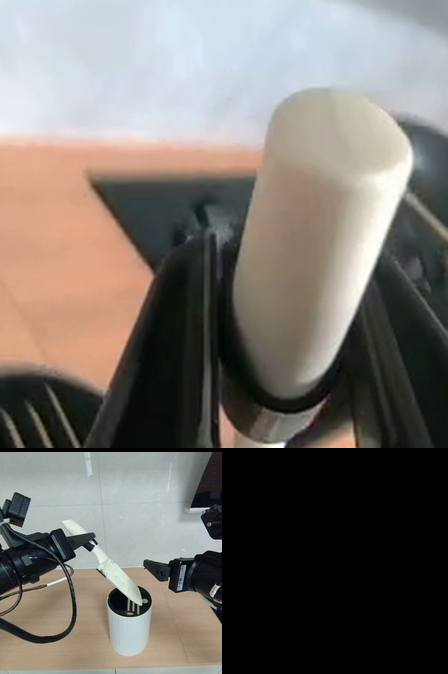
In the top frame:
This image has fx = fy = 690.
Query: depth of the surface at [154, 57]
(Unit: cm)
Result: 89.5
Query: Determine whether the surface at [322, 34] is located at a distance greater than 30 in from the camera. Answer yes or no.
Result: Yes.
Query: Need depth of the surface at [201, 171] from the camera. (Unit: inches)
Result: 40.8
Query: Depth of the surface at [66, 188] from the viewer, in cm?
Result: 82.8
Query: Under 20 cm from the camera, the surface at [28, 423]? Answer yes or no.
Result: No.
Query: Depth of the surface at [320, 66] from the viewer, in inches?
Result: 43.3
